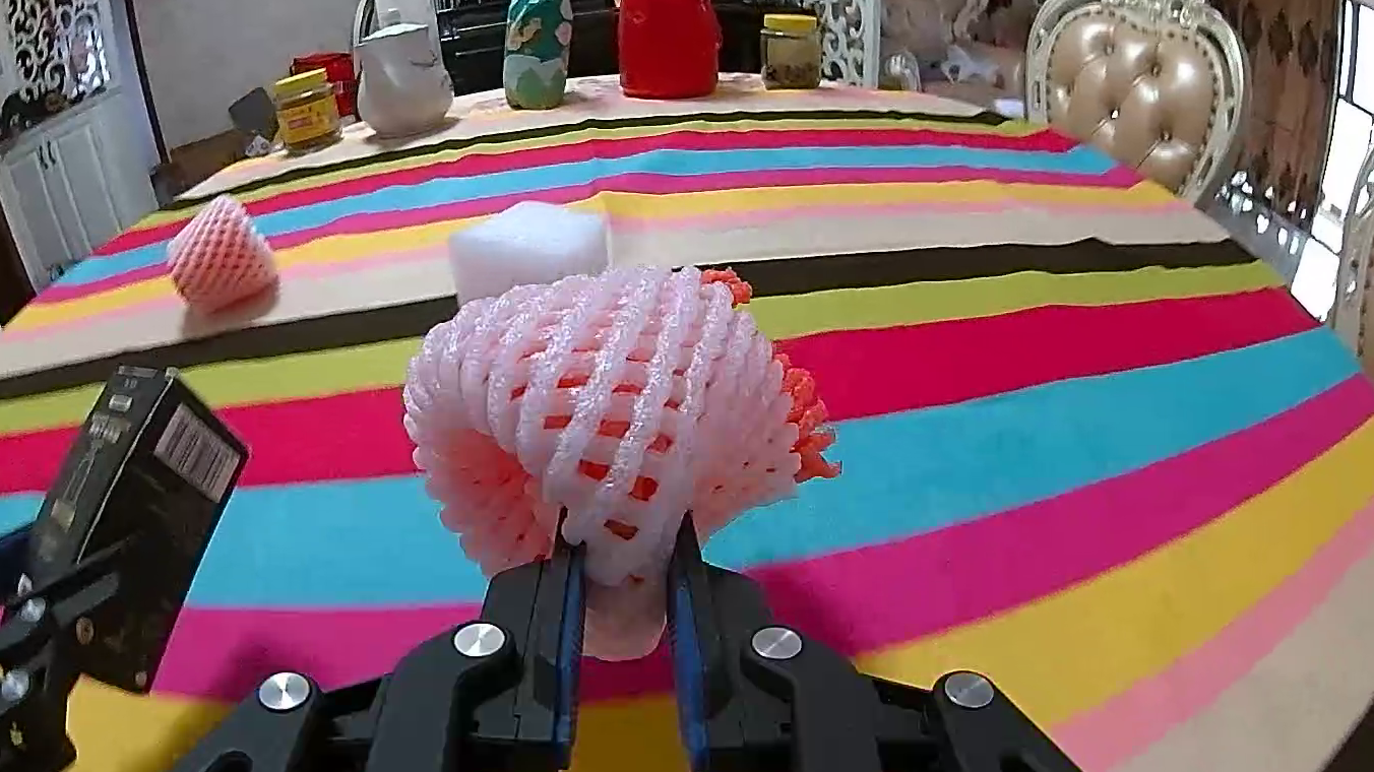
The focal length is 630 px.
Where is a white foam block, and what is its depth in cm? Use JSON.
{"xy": [524, 250], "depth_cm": 27.0}
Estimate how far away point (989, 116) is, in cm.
71.3
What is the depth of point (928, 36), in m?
2.614
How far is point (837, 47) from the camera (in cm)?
222.8
